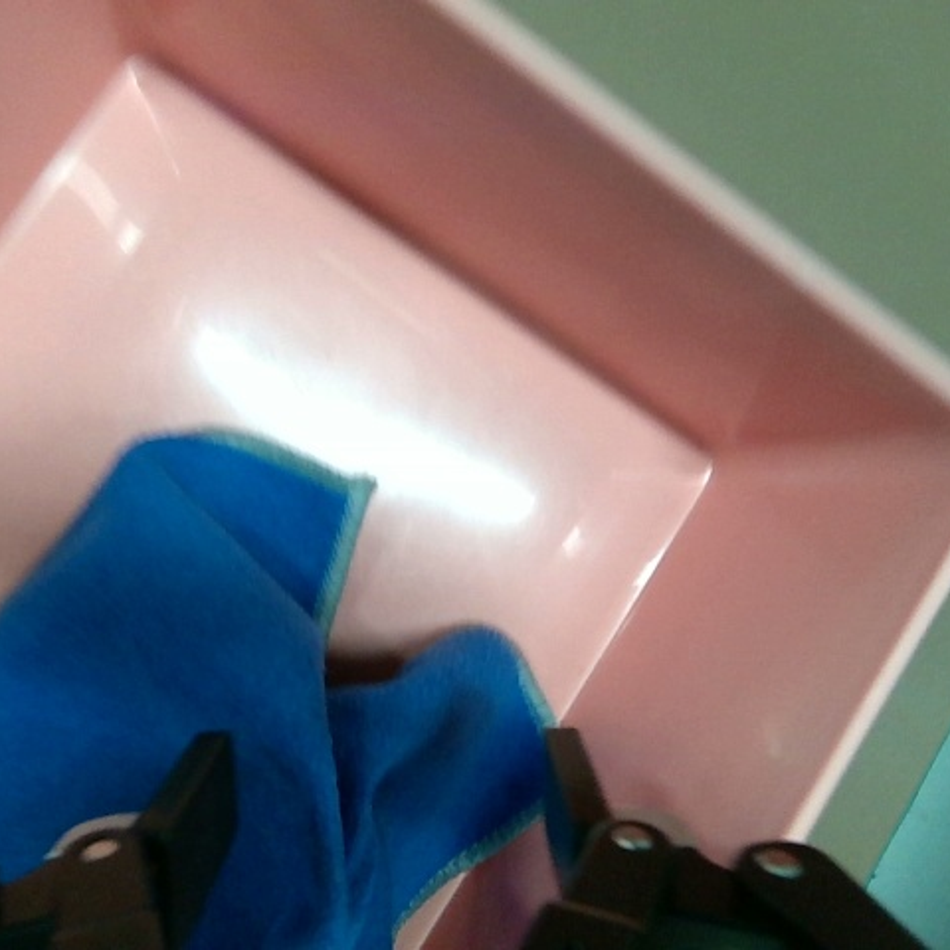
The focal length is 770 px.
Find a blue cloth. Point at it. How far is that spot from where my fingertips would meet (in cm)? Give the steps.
Where the fingertips would meet: at (389, 757), depth: about 16.4 cm
Blue cloth: at (173, 618), depth: about 17.7 cm
Ahead = object depth - fingertip depth = 17.7 - 16.4 = 1.3 cm
Right of the fingertips: about -5.1 cm
Down from the fingertips: about -2.7 cm
Distance = sqrt(ahead^2 + right^2 + down^2) = sqrt(1.3^2 + (-5.1)^2 + (-2.7)^2) = 5.9 cm
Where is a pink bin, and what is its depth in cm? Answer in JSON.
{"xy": [353, 232], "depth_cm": 23.3}
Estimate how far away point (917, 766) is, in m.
0.27
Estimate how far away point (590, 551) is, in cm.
24.7
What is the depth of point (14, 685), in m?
0.18
